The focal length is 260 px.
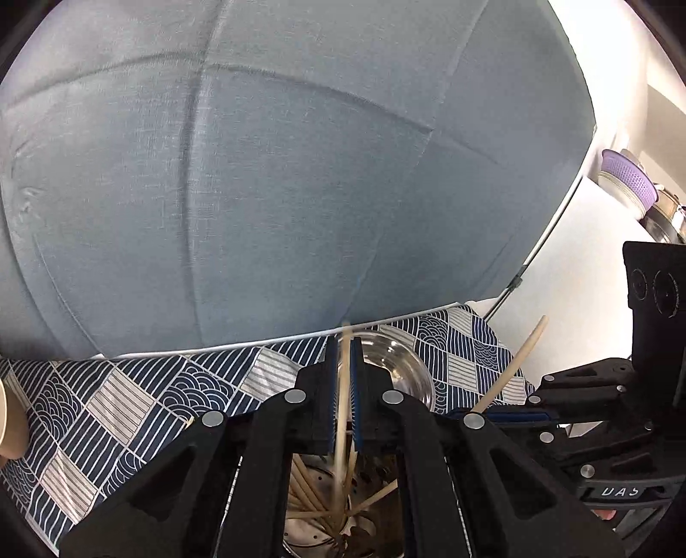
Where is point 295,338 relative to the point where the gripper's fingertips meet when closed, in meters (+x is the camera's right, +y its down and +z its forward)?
(-0.066, 0.048, 0.237)

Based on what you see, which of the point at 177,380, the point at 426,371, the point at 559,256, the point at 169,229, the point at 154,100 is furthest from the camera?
the point at 559,256

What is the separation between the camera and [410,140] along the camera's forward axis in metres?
0.21

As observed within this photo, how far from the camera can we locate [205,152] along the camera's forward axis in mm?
148

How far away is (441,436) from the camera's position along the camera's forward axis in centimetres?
6.4

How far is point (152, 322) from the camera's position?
0.23 m

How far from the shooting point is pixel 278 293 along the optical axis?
0.28 m

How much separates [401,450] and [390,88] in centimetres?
22.9

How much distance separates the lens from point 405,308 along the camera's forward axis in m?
0.46

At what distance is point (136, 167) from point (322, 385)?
0.589 ft

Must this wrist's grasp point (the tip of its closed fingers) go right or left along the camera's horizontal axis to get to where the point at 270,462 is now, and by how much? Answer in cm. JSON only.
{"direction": "left", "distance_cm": 1.6}

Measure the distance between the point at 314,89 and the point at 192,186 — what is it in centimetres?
11.1

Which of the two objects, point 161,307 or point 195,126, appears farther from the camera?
point 161,307

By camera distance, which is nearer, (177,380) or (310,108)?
(310,108)

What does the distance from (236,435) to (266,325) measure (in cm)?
26.3

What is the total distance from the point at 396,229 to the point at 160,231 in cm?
24.0

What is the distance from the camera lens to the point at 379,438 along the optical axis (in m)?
0.06

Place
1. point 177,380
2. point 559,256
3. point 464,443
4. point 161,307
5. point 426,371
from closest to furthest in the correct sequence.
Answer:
point 464,443
point 161,307
point 177,380
point 426,371
point 559,256

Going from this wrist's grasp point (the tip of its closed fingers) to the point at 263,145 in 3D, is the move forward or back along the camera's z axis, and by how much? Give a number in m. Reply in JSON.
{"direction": "forward", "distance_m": 0.034}

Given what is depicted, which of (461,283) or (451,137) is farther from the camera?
(461,283)

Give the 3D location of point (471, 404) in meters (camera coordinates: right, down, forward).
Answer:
(0.224, 0.215, 0.379)

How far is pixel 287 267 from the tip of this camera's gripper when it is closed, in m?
0.15

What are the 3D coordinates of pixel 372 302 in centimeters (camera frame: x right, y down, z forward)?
(4.6, 3.3, 38.9)

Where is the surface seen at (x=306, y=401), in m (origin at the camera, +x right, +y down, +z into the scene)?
(-0.011, 0.038, 0.075)

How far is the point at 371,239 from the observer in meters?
0.29

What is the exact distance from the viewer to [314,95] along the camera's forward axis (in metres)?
0.15
